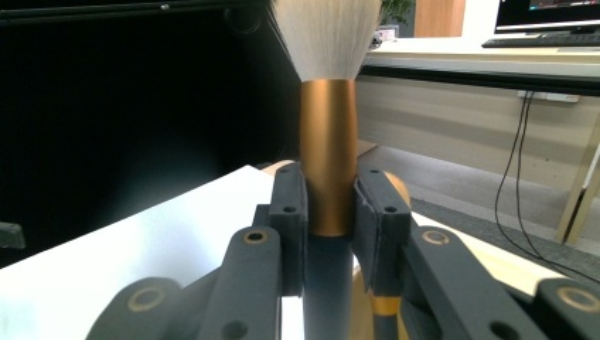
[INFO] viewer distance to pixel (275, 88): 1.55 m
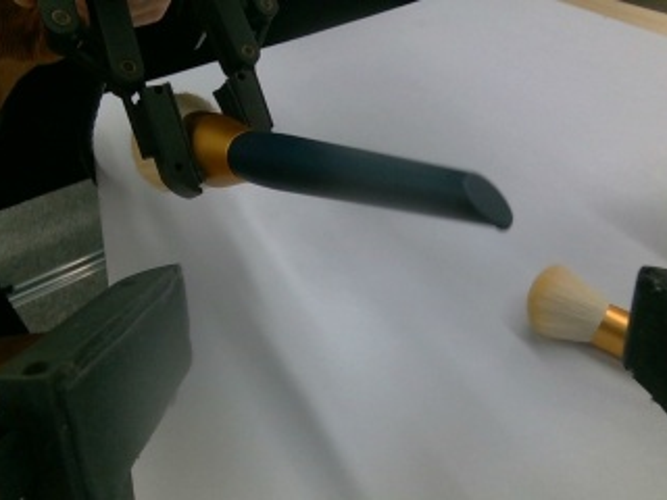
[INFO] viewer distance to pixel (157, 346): 0.08 m
